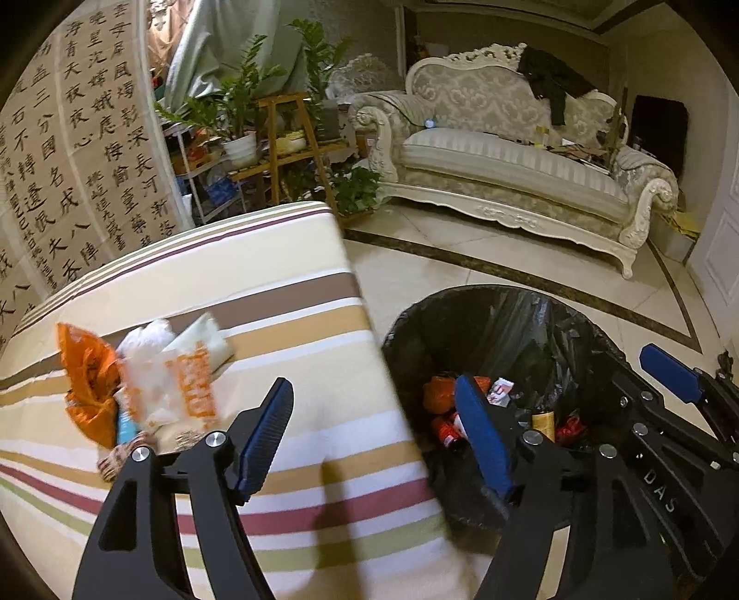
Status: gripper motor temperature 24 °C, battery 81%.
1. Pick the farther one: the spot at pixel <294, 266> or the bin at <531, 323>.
bin at <531, 323>
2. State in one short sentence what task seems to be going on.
Rubbish on the table seems to be getting cleared into the bin.
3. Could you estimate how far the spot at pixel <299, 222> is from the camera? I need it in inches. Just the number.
11.7
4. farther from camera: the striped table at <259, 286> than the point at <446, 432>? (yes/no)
no
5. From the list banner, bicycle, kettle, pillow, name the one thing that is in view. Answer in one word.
Banner
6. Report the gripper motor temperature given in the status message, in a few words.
24 °C
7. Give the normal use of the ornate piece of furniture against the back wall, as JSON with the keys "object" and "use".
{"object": "sofa", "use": "sitting"}
